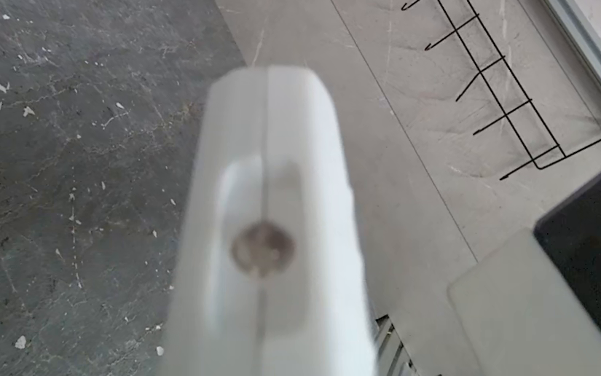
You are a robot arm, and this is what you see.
Check whether the distance from the camera to the spot at <565, 251> is below 4 centimetres. Return a boolean.
Answer:
False
Report the depth value at the spot at <507, 29>. [centimetres] Number only.
Answer:
75.6
How far does the camera sit from the spot at <119, 230> (centimetres)? Number only.
Answer:
41.3
Depth reading at the spot at <519, 88> (centimetres)? Number only.
Answer:
75.7
How far is the spot at <82, 28> from where the picture was taken (centimetres)? Number only.
Answer:
49.0
I need the actual distance from the spot at <127, 226> to the spot at <519, 88>, not the on-screen one. [centimetres] Number only.
Answer:
62.0
